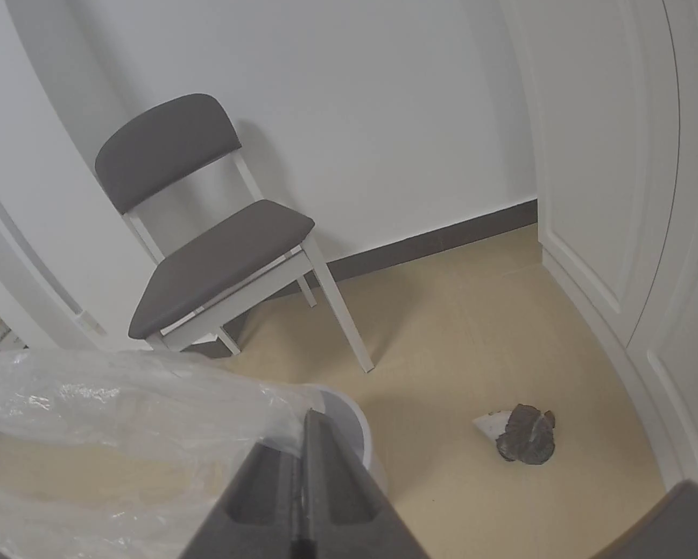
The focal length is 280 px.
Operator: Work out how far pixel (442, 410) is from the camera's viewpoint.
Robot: 0.571 m
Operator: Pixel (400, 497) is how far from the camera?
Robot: 0.453 m
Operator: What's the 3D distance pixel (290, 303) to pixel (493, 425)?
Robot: 0.799 m
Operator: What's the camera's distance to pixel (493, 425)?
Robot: 0.463 m
